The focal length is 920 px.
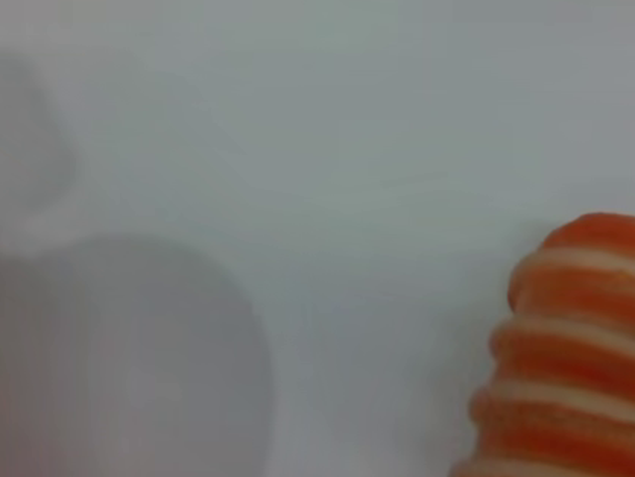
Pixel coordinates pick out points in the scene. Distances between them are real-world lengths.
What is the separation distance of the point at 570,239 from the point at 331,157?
0.329 ft

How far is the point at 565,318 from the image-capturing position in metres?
0.216

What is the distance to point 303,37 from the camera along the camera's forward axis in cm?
34.0

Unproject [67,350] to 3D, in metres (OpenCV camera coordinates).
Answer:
(-0.079, 0.035, 0.299)

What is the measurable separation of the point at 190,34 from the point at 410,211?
13.1 cm

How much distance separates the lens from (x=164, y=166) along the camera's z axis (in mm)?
328

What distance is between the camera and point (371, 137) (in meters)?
0.304

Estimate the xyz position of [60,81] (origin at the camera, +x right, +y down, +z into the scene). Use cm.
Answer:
(-10.3, -6.3, 37.2)

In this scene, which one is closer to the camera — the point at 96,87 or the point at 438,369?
the point at 438,369

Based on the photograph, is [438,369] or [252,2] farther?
[252,2]

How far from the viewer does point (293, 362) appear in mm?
270

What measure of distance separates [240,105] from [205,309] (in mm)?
82

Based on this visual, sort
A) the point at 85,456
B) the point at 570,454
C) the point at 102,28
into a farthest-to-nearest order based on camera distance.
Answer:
the point at 102,28 > the point at 85,456 > the point at 570,454

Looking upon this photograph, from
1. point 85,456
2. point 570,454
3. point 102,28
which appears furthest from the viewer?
point 102,28

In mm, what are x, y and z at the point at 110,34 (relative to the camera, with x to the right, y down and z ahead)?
(-84, -83, 377)

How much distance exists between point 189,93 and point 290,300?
0.104 meters

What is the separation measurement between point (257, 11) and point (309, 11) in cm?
2.2

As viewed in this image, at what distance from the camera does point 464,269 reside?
0.268m

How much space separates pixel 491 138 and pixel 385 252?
0.167ft

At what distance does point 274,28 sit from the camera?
1.141 feet

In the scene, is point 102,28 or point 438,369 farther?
point 102,28

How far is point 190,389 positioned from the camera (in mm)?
277

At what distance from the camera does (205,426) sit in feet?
0.882
